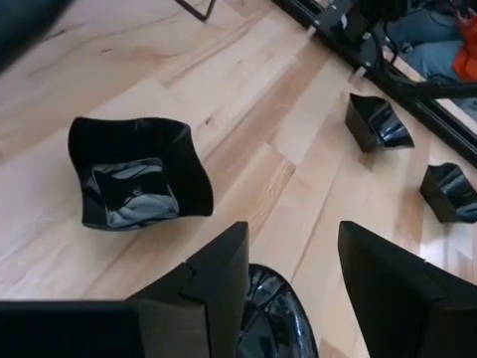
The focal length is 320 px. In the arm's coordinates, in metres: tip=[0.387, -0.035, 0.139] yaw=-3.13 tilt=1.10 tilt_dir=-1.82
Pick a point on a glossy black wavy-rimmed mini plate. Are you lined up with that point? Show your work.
Glossy black wavy-rimmed mini plate: pixel (146, 185)
Going straight down, the gripper lands at: (183, 339)
Error right in the image ≈ -0.049 m
Error up in the image ≈ 0.106 m
Image right, in the arm's axes = (cos(yaw), sin(yaw)) = (cos(-3.13), sin(-3.13)) = (-1.000, -0.012)
Image up, in the arm's axes = (-sin(yaw), cos(yaw)) = (0.012, -1.000)
Move = error right × image right + error up × image up = -0.049 × (-1.000, -0.012) + 0.106 × (0.012, -1.000) = (0.050, -0.105) m
New position = tip + move = (0.387, -0.035) + (0.050, -0.105) = (0.437, -0.140) m
Distance to move = √(0.050² + (-0.105)²) = 0.116 m
Lined up (within 0.02 m)? 0.116 ≥ 0.02, so no
